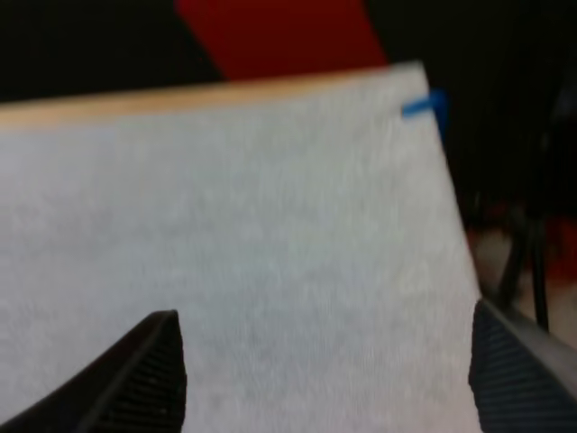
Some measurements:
How far away does the spot at pixel <501, 176> sit from the point where this was shot?

Approximately 112.0 centimeters.

Does the gap between the lens and the spot at pixel <226, 200> exceed 25 centimeters? Answer yes or no.

Yes.

Compute the norm of the vector from the spot at pixel <226, 200> to the spot at pixel <41, 23>.

That's roughly 53.3 centimeters.

Checking: how far is the spot at pixel <160, 268> from my camera right now?

Its depth is about 55.7 centimeters.

Along the viewing direction, how far away is the spot at pixel <41, 23>?

Somewhere near 89.3 centimeters.

What is the distance between the camera and the spot at pixel <242, 186>?

Maybe 61.4 centimeters.

